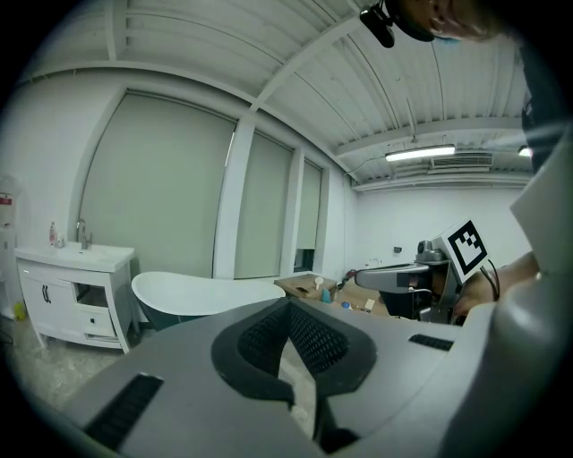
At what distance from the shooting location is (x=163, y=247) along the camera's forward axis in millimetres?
1078

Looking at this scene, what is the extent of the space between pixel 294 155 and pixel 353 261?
290.8 centimetres

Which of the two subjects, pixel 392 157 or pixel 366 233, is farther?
pixel 366 233

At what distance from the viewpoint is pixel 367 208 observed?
317.4cm

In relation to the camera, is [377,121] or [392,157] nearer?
[377,121]

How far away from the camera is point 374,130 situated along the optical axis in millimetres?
1648

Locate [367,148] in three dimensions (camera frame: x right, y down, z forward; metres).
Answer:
(1.368, -1.374, 1.845)

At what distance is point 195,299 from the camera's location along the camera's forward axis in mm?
1063

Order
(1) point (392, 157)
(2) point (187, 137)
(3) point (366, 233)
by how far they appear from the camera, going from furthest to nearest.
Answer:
(3) point (366, 233)
(1) point (392, 157)
(2) point (187, 137)

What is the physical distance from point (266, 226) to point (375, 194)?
9.743ft

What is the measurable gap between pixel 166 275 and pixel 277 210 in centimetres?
155.8

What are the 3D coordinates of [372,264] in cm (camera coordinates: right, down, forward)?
(204.8, 79.6, 279.7)

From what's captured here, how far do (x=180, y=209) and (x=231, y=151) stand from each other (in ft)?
2.850

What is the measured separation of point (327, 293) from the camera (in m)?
1.346

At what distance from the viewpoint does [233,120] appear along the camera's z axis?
142.3 centimetres

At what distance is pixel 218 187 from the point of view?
141.4 cm

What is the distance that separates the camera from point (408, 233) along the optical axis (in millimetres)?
2447

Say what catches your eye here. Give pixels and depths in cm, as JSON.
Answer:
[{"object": "tub", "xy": [201, 293], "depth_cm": 111.4}]
